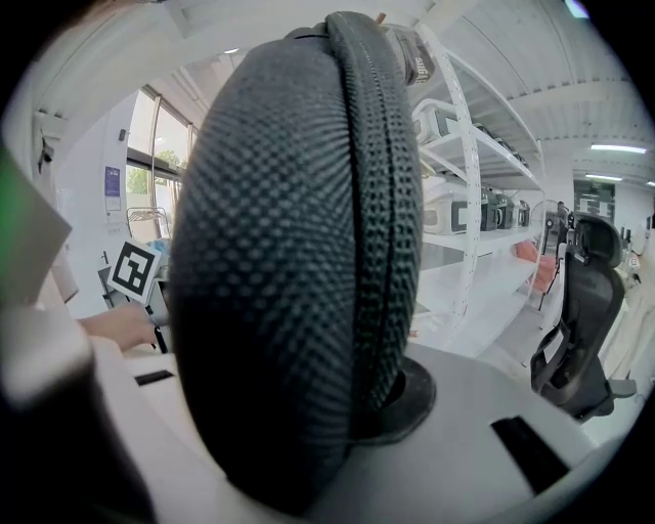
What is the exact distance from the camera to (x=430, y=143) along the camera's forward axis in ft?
1.713

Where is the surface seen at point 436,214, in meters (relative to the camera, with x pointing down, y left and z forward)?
(-0.204, -0.507, 0.621)

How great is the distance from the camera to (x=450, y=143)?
454mm

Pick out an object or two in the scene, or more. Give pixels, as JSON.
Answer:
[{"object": "padded strap", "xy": [298, 257]}]

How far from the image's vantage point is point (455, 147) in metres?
0.479

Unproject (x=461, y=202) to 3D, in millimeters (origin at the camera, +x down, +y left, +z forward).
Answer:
(-267, -636, 580)

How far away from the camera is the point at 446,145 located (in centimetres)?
48.2

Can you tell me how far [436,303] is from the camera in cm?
74.0

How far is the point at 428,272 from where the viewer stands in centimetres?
111.5

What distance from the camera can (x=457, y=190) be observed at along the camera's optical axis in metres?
0.574

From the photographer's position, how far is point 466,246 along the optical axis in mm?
446

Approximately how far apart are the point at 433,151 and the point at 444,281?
0.817 metres
